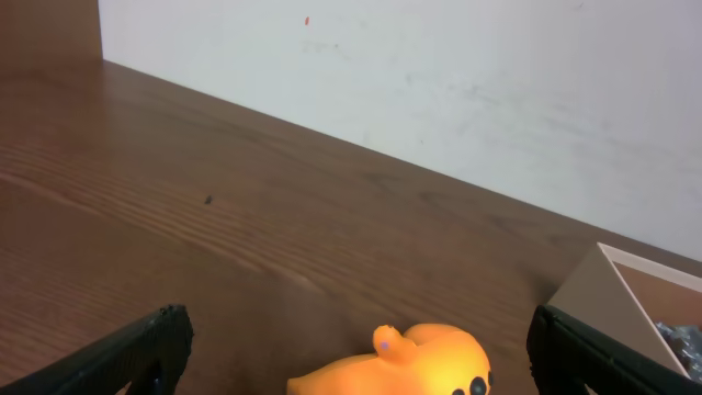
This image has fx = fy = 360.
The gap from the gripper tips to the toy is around 0.141 m.
